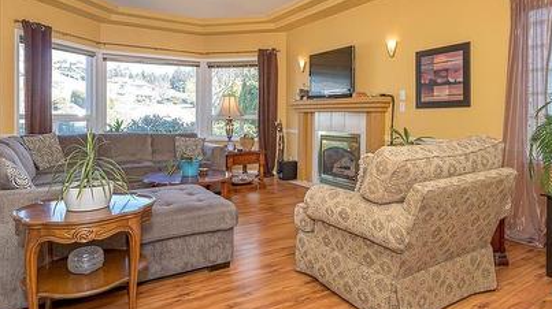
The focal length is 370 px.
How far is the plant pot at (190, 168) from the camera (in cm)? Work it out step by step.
Edges: (178, 164), (200, 164)
True span ≈ 23.5 cm
Apparent span = 200 - 178 = 22 px
Depth = focal length · true span / apparent span = 370 · 23.5 / 22 = 395.2 cm
